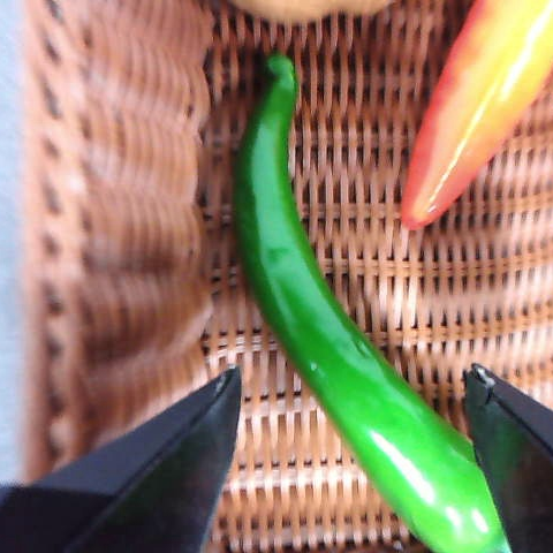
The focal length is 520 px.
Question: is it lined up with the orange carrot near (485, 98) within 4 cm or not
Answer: no

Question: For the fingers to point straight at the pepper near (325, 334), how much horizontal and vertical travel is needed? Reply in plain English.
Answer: Translate 1 cm to the left and 0 cm up.

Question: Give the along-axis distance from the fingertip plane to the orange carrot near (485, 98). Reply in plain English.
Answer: I'd say 6 cm.

